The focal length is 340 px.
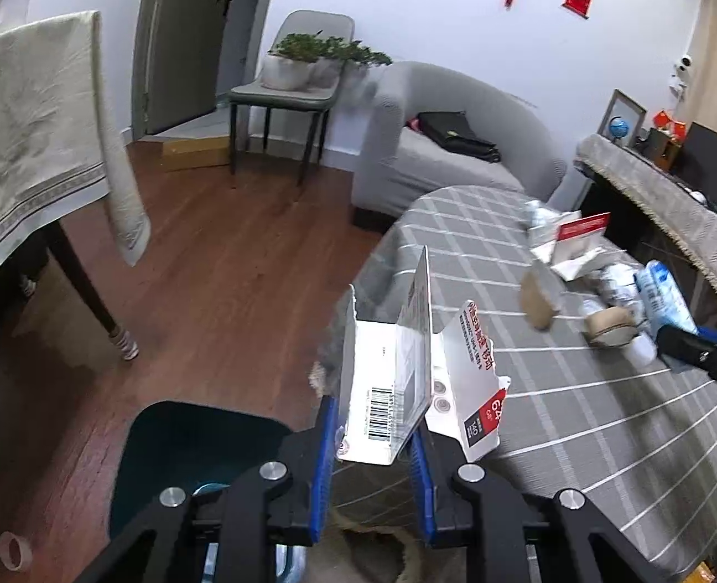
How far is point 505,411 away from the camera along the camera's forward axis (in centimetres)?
15.5

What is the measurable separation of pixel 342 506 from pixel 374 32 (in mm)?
1740

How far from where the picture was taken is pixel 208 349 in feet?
2.441

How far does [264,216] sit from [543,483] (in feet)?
4.054

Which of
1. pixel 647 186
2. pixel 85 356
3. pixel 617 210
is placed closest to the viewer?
pixel 85 356

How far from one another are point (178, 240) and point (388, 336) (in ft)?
3.580

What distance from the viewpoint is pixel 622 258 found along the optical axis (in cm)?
40.4

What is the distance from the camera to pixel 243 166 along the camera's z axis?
5.074ft

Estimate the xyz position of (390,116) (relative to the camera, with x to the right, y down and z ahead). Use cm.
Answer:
(9.5, -54.5, 95.3)

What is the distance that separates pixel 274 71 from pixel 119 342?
1.131 metres

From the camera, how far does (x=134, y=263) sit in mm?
493

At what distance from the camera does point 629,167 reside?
103.2 centimetres

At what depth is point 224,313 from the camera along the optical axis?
2.751 feet

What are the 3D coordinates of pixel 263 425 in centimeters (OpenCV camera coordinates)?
(-11.5, 15.7, 37.1)

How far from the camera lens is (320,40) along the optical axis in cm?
106.9

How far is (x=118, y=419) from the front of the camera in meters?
0.550

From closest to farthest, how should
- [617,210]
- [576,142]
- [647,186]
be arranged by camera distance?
[647,186] → [617,210] → [576,142]

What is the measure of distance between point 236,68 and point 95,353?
9.269 feet

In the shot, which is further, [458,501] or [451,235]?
[451,235]

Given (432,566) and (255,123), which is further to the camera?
(255,123)

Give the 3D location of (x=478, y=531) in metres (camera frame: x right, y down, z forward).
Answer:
(0.026, 0.052, 0.058)

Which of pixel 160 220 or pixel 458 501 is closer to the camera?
pixel 458 501

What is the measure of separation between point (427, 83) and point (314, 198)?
0.717 meters
